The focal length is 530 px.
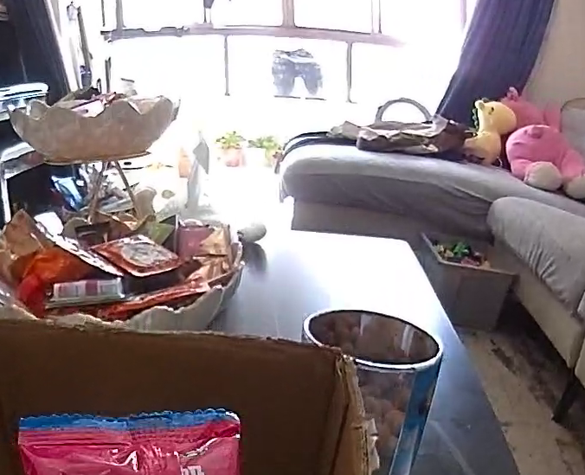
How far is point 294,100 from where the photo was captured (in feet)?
13.783

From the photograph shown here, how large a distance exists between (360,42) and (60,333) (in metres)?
4.062

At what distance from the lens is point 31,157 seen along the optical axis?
2057 millimetres

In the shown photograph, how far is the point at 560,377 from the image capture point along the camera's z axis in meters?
1.430

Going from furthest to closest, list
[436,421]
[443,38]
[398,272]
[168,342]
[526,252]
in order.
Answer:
[443,38]
[526,252]
[398,272]
[436,421]
[168,342]

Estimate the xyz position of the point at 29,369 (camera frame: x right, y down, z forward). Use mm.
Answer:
(-166, 80, 301)

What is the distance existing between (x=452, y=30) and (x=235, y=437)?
3.756m

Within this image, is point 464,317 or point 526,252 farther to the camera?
point 464,317

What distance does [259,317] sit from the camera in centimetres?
67.0

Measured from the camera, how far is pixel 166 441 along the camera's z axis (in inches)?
4.22

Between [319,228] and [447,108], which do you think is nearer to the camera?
[319,228]

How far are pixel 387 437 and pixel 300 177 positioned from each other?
1.630 meters

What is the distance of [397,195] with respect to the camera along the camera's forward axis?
185.0cm

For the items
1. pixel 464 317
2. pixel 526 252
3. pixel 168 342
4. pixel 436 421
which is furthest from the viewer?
pixel 464 317

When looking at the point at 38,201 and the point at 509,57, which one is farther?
the point at 509,57

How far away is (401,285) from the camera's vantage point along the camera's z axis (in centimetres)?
83.8

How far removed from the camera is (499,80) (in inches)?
99.88

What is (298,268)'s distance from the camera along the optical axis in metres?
0.854

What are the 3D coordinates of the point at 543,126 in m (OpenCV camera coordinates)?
(1.129, -0.556, 2.172)

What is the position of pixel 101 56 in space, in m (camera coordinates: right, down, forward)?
(-1.369, -1.502, 3.893)

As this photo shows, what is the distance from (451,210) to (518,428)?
0.841 metres

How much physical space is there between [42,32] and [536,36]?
2.461 m

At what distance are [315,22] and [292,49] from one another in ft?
0.988
